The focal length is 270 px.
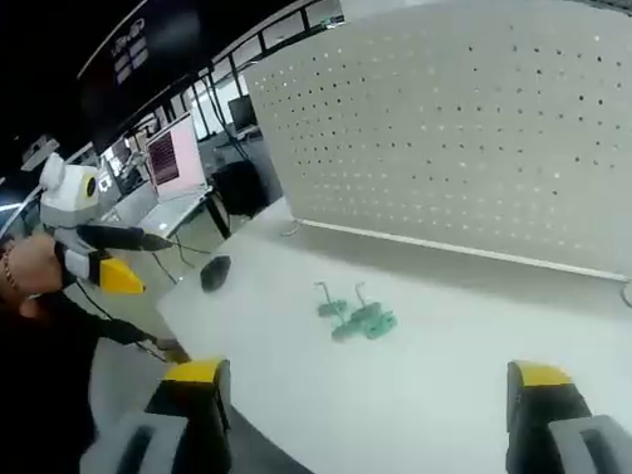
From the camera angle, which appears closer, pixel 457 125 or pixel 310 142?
pixel 457 125

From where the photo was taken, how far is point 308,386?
0.288 metres

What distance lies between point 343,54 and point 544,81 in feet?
0.868

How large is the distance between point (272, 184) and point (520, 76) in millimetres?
2667

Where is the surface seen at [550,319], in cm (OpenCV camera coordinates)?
(28.5, 10.6, 22.2)

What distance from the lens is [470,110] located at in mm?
251

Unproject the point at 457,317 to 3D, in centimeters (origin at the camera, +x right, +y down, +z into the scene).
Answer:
(17.6, 10.4, 29.1)

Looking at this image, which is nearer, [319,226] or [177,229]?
[319,226]

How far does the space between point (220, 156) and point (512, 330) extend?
3.397 m

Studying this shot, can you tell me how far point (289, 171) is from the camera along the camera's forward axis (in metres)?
0.542

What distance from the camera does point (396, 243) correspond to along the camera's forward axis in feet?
1.494

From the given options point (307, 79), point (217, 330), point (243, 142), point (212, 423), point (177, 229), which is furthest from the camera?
point (243, 142)

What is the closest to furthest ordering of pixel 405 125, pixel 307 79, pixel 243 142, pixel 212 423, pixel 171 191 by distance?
pixel 212 423
pixel 405 125
pixel 307 79
pixel 171 191
pixel 243 142

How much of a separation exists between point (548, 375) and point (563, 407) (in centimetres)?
1.7

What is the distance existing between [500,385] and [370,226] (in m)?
0.352

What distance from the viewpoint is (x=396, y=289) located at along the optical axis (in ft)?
1.209

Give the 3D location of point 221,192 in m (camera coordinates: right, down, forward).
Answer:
(-1.078, -0.487, 2.855)

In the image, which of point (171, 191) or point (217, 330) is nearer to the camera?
point (217, 330)

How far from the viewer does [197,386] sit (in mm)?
85

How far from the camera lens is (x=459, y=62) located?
0.734ft

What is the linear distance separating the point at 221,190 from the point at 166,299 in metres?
2.467

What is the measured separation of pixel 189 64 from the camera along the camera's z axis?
501 millimetres

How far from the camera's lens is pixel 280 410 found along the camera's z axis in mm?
271
